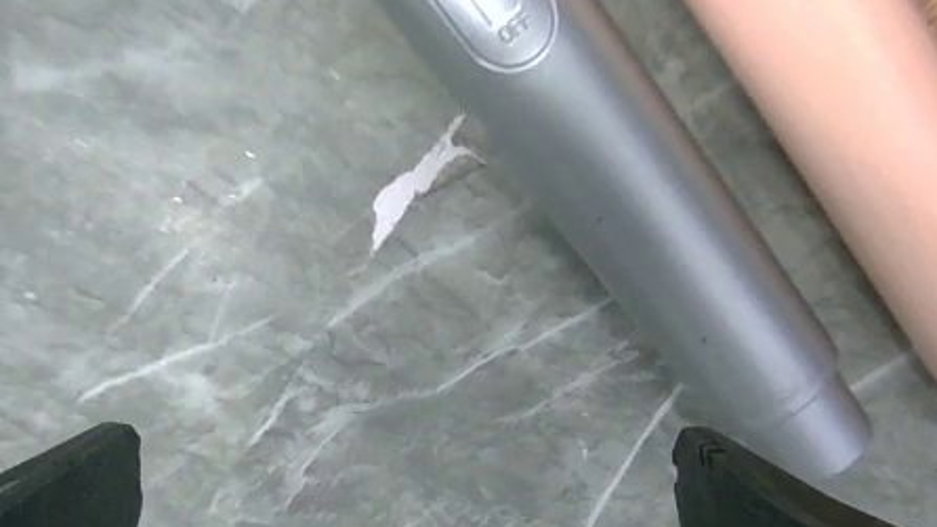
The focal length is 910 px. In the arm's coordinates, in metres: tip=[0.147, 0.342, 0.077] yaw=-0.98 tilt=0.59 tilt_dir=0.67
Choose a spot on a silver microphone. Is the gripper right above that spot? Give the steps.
Silver microphone: at (578, 122)
Spot straight below the gripper: (430, 325)
Error right in the picture: about 0.029 m
Error up in the picture: about 0.049 m
Picture right, in the arm's axes = (cos(yaw), sin(yaw)) = (cos(-0.98), sin(-0.98)) = (0.557, -0.830)
Picture up, in the arm's axes = (-sin(yaw), cos(yaw)) = (0.830, 0.557)
Move = error right * picture right + error up * picture up = 0.029 * (0.557, -0.830) + 0.049 * (0.830, 0.557) = (0.057, 0.003) m
Target = tip + move = (0.147, 0.342) + (0.057, 0.003) = (0.204, 0.345) m
Length of the move = sqrt(0.057^2 + 0.003^2) = 0.057 m
Lined up (within 0.02 m)? 0.057 >= 0.02, so no
